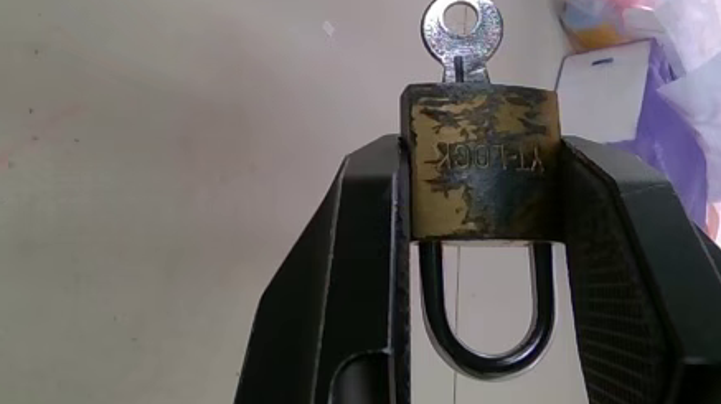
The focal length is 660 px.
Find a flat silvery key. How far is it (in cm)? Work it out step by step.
Pixel: (461, 35)
Endpoints: (421, 36), (502, 36)
Size in pixels = 502 - 421 = 81 px
Physical size: about 1.4 cm
Depth = focal length * physical size / size in pixels = 660 * 1.4 / 81 = 11.4 cm
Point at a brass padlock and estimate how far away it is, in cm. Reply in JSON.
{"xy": [485, 164], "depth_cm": 9.3}
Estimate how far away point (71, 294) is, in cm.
14.4
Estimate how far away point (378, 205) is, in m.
0.078
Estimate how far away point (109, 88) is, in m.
0.161
